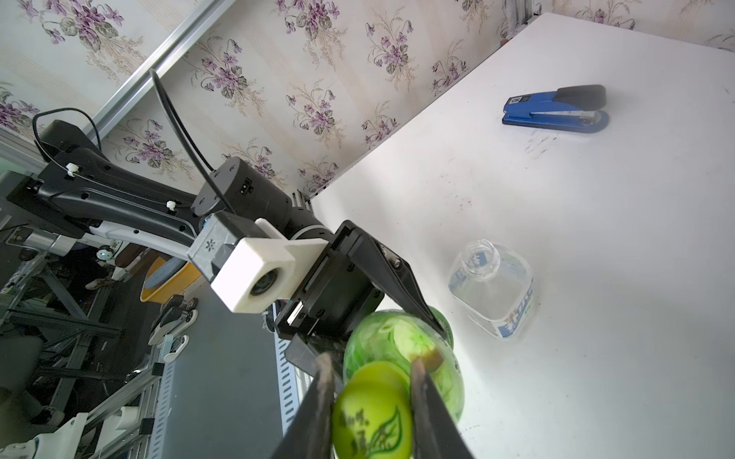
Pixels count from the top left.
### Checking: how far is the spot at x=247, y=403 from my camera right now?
495 millimetres

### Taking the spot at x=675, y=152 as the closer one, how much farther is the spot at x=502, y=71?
230 millimetres

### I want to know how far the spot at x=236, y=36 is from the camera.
505 millimetres

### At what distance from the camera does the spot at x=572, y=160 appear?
404 millimetres

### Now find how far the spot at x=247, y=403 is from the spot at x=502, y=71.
834 millimetres

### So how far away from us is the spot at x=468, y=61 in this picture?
700 millimetres

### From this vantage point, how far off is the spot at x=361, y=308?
217 millimetres

